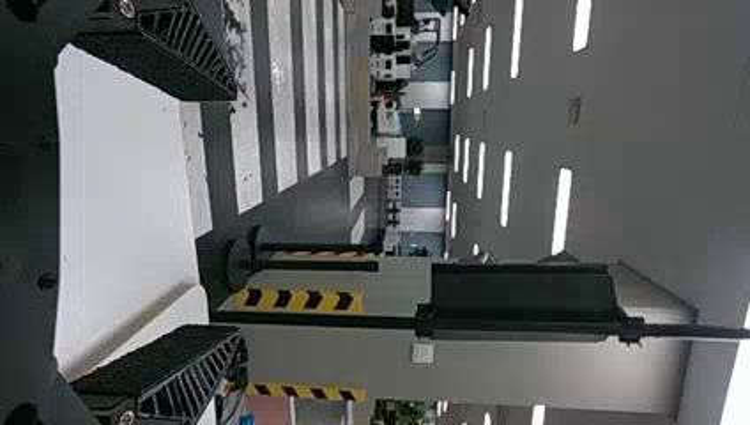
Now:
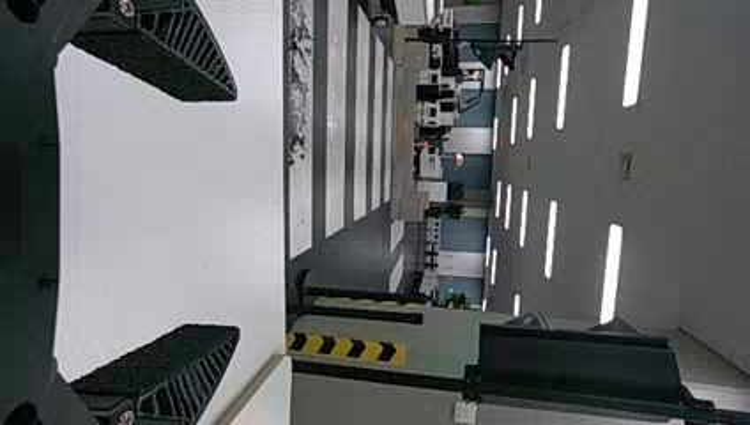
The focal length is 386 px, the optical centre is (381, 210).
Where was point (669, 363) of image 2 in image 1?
[607, 286]
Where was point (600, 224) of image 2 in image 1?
[551, 168]
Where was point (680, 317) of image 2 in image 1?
[621, 254]
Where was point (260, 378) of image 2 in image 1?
[160, 306]
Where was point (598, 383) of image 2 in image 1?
[543, 310]
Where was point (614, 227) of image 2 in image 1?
[564, 171]
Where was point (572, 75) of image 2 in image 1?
[525, 21]
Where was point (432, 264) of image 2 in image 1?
[394, 221]
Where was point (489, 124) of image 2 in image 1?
[446, 78]
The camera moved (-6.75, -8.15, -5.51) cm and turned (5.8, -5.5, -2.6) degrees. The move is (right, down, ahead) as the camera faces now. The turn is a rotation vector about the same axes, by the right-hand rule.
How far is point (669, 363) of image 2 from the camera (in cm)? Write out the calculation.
Same point in image 1: (607, 286)
Lens distortion: small
Corrected for the turn = (607, 286) rotated by (-5.8, 5.5, 2.6) degrees = (662, 346)
Parallax in y = 346 - 363 = -17 px
Pixels from centre = 346 - 210 = 136 px
Depth = (focal length × move down - pixels from centre × move ahead) / parallax = (386 × (-8.15) - 136 × (-5.51)) / (-17) = (-3145.9 - (-749.36)) / (-17) = -2396.54 / (-17) = 141.0 cm
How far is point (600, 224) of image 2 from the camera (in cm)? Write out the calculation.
Same point in image 1: (551, 168)
Lens distortion: small
Corrected for the turn = (551, 168) rotated by (-5.8, 5.5, 2.6) degrees = (597, 215)
Parallax in y = 215 - 224 = -9 px, too small to triangulate
Depth ≈ 424.8 cm
